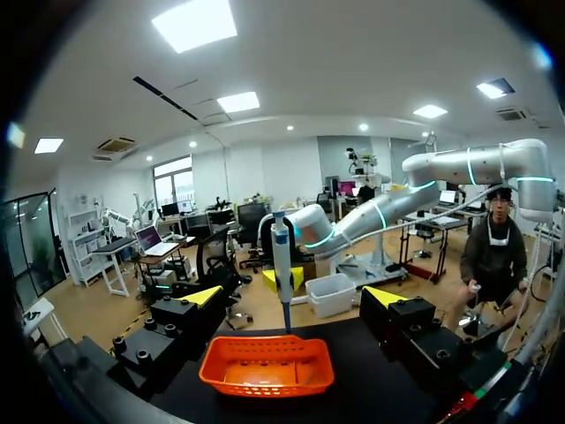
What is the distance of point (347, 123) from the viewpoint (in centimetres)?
374.8

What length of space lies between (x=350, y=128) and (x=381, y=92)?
6.578ft

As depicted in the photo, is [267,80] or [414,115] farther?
[414,115]

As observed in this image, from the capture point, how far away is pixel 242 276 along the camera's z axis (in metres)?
2.56

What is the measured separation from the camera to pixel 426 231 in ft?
7.58

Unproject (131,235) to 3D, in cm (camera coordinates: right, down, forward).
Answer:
(-274.1, 25.1, 234.8)

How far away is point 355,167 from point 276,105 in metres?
1.90

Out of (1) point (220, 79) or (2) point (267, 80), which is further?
(2) point (267, 80)

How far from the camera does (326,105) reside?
295.5 cm

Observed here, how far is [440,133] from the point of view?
3487mm

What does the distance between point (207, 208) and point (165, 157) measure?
2.08 metres

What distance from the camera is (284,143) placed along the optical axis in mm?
4849

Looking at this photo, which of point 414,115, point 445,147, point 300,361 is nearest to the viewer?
point 300,361

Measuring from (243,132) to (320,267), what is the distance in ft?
10.65

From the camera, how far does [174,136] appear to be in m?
3.06

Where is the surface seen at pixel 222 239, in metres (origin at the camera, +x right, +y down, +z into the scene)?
(-0.541, 0.149, 1.389)

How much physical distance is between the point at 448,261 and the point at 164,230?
6.54 meters

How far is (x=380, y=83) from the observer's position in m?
1.95

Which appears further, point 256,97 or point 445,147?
point 445,147

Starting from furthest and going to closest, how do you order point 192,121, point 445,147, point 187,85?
point 445,147
point 192,121
point 187,85

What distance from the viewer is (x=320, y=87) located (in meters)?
2.23

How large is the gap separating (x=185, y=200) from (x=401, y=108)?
5.94 m

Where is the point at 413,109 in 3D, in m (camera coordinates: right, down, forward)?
(2.474, -2.247, 2.703)
